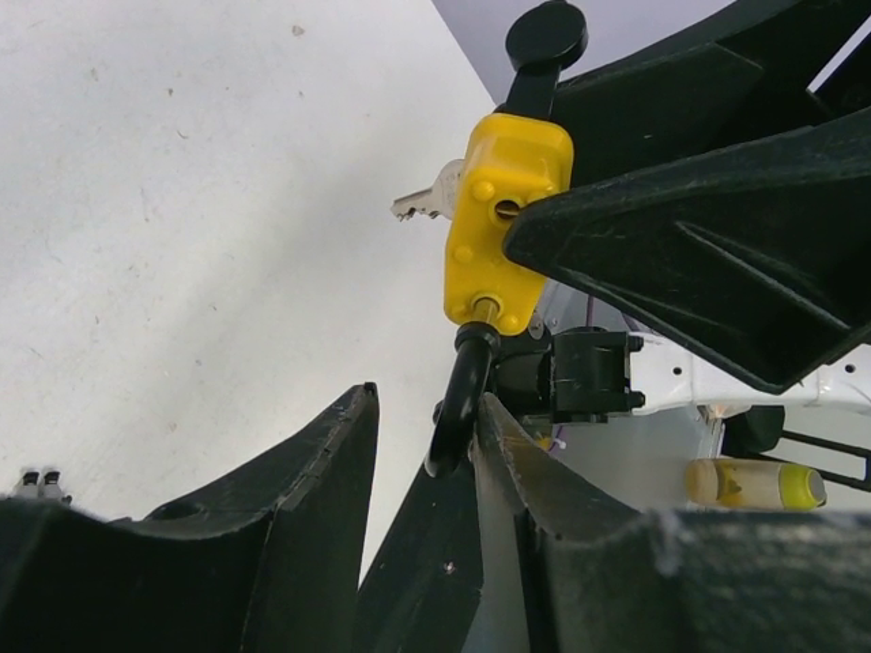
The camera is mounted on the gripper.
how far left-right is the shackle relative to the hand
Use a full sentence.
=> With respect to the gripper tips, the lateral displacement of the shackle is 0.010 metres to the right.
